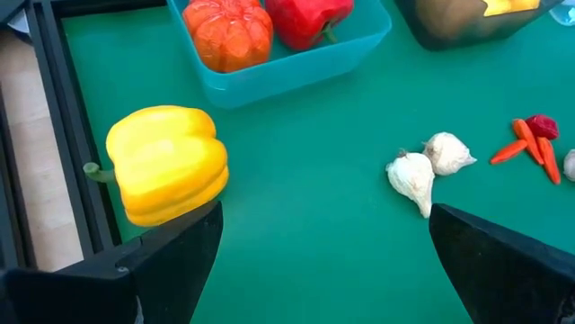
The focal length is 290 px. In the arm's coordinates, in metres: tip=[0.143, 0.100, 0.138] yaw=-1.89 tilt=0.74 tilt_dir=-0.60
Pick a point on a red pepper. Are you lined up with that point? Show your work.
Red pepper: at (304, 18)
Spot straight below the gripper: (259, 248)
Gap right in the image: about 0.023 m
Gap up in the image: about 0.190 m
Image right, in the arm's axes = (cos(yaw), sin(yaw)) = (cos(-1.89), sin(-1.89)) = (-0.314, -0.949)
Image up, in the arm's axes = (-sin(yaw), cos(yaw)) = (0.949, -0.314)
Move = gap right * image right + gap up * image up = 0.023 * (-0.314, -0.949) + 0.190 * (0.949, -0.314) = (0.173, -0.081) m
Target = tip + move = (0.143, 0.100) + (0.173, -0.081) = (0.316, 0.019) m
Distance to move = sqrt(0.173^2 + (-0.081)^2) = 0.191 m
Lined up (within 0.02 m)? 0.191 >= 0.02, so no
